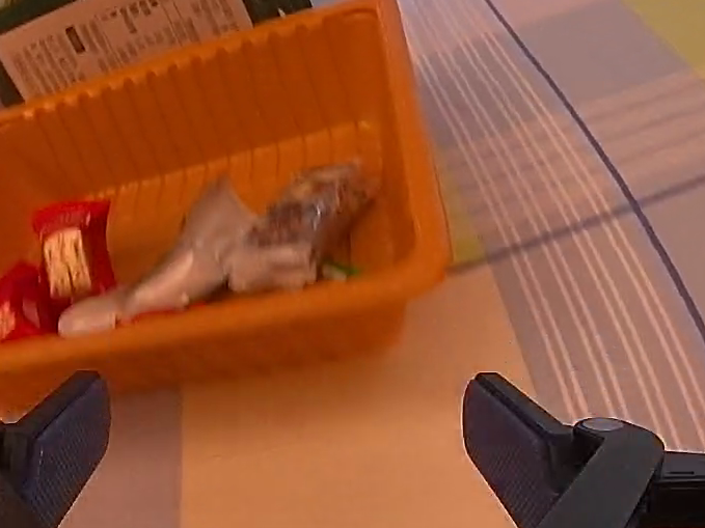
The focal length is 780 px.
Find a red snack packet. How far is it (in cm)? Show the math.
Location: (78, 268)
Opposite edges: (40, 259), (107, 244)
Size in pixels = √((107 - 40)² + (259 - 244)²) = 69 px
Actual size ≈ 3.5 cm
Depth = focal length × actual size / size in pixels = 780 × 3.5 / 69 = 39.6 cm
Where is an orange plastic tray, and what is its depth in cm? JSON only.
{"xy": [279, 99], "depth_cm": 42.9}
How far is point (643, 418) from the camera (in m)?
0.25
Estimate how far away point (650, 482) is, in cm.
7.9
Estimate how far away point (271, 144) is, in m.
0.44
